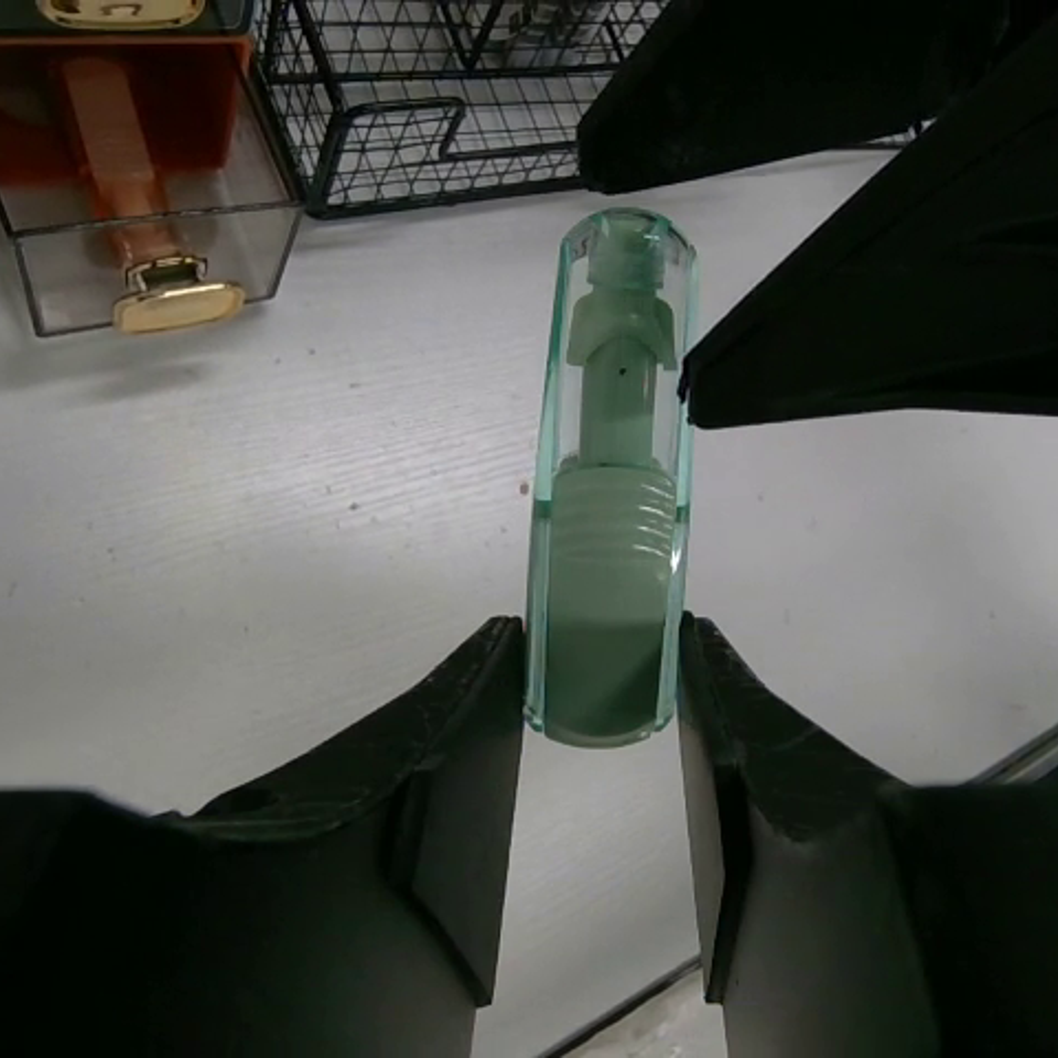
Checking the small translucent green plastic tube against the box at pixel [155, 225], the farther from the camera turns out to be the box.
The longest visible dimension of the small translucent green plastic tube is 8cm.
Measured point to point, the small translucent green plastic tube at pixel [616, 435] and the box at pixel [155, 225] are 20cm apart.
